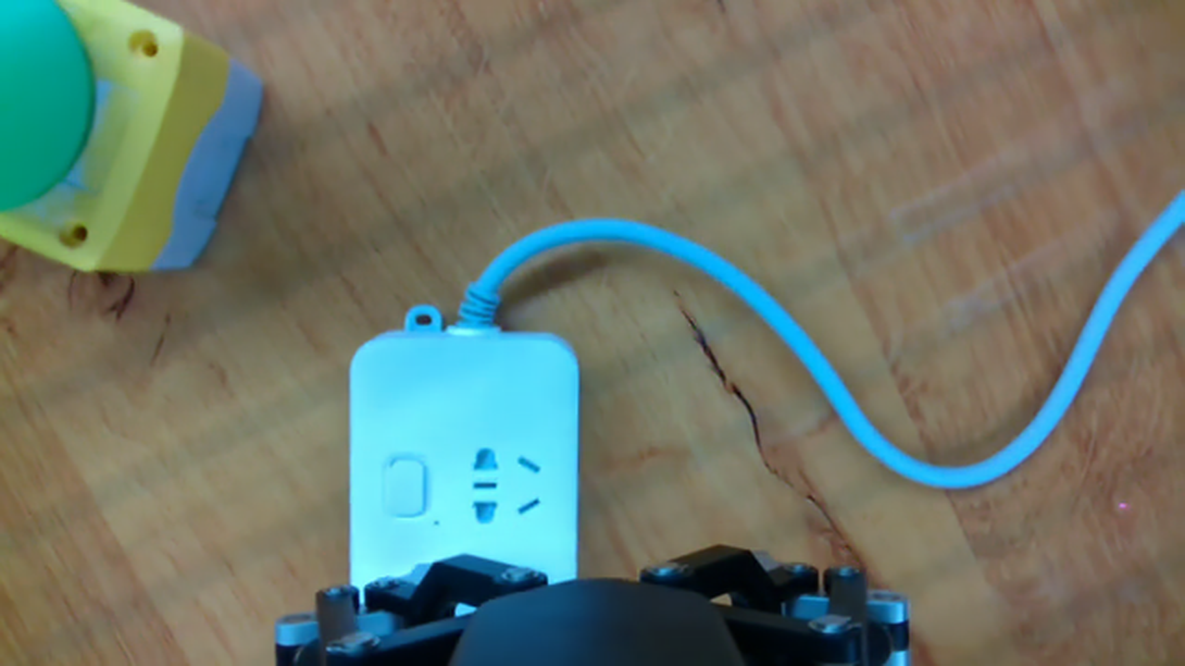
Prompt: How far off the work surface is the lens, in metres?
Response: It's 0.300 m up.

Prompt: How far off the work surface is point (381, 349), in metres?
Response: It's 0.029 m up.

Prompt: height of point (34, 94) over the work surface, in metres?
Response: Its height is 0.088 m.

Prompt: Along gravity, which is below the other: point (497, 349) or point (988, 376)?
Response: It's point (988, 376).

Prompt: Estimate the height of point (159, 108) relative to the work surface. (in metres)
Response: Its height is 0.067 m.

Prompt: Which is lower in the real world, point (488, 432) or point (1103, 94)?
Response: It's point (1103, 94).

